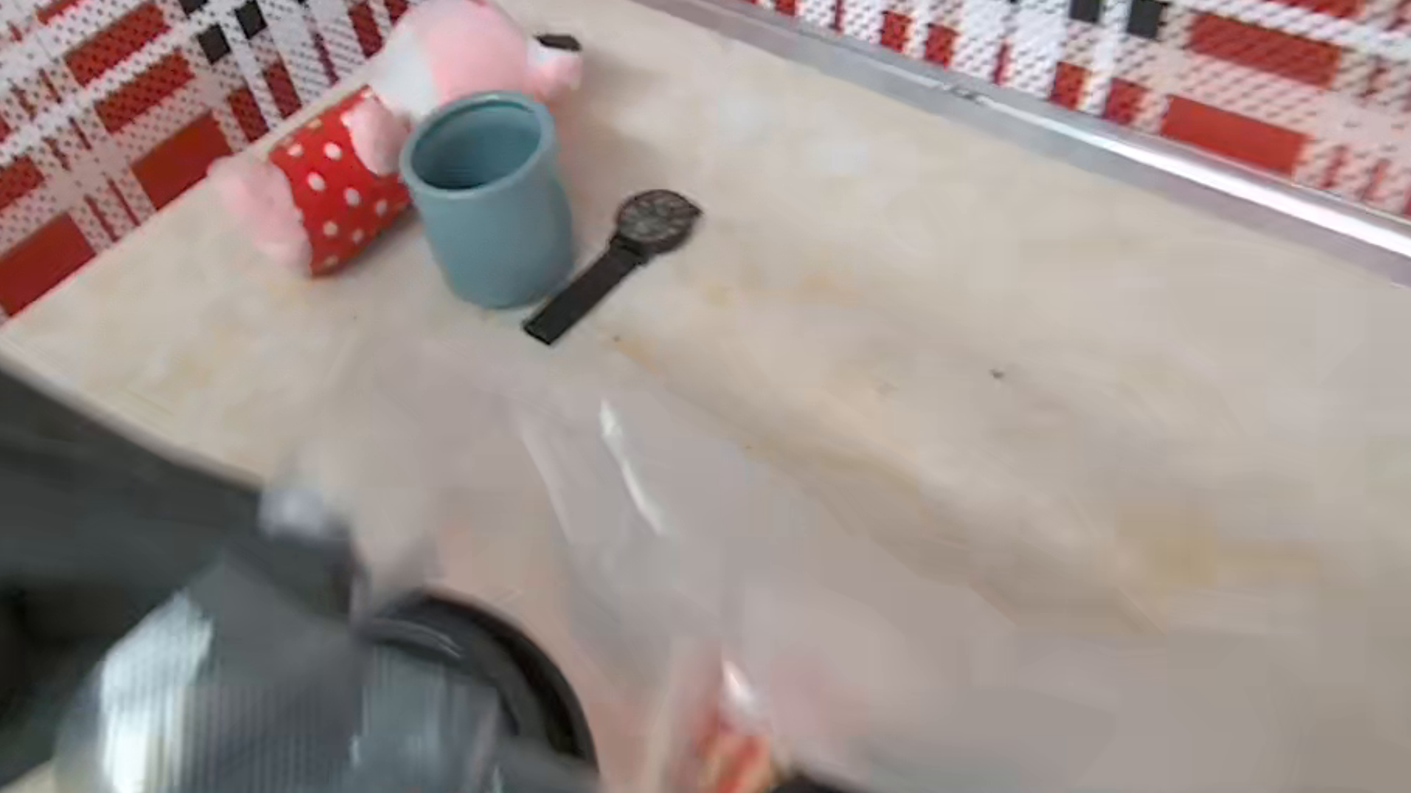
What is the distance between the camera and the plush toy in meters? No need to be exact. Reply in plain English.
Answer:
About 0.53 m from the camera.
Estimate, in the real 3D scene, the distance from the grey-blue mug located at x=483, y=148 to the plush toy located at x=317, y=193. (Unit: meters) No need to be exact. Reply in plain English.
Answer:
Around 0.09 m, point to point.
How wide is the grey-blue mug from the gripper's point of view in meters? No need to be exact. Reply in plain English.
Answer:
roughly 0.07 m
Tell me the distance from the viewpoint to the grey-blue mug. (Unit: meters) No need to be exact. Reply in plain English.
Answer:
0.53 m or so.
